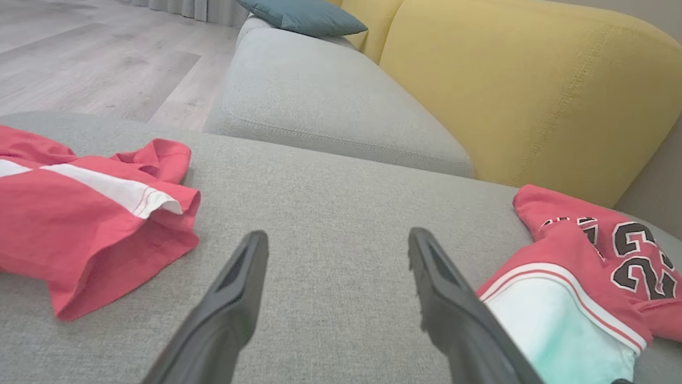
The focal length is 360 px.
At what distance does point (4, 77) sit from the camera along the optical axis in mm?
1275

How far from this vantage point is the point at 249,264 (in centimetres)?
8.8

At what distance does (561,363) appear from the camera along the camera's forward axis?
0.736 ft

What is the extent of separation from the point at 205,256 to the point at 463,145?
770mm

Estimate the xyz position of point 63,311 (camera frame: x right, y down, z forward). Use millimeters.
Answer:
(-150, 65, 184)

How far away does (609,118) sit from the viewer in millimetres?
667

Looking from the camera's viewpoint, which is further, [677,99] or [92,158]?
[677,99]

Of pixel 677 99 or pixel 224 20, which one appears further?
pixel 224 20

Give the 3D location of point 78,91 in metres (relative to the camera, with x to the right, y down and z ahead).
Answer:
(-0.995, -0.381, 1.328)

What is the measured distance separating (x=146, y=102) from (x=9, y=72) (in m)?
0.519

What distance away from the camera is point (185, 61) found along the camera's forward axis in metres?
2.052

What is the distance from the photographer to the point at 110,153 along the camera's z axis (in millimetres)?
345

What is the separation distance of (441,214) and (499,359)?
0.343 meters

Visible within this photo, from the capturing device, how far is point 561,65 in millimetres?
662

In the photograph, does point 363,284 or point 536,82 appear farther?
point 536,82

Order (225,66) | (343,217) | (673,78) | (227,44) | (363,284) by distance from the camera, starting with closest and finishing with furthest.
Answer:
(363,284)
(343,217)
(673,78)
(225,66)
(227,44)

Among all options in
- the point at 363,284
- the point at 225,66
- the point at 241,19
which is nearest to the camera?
the point at 363,284

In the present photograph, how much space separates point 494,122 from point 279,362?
0.747 metres

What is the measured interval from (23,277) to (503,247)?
1.286 feet

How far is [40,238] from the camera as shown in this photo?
190 mm

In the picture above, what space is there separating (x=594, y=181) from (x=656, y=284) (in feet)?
1.598

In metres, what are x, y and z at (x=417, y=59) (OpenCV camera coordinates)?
(0.265, -0.457, 1.255)

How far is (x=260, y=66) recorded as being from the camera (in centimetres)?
87.4
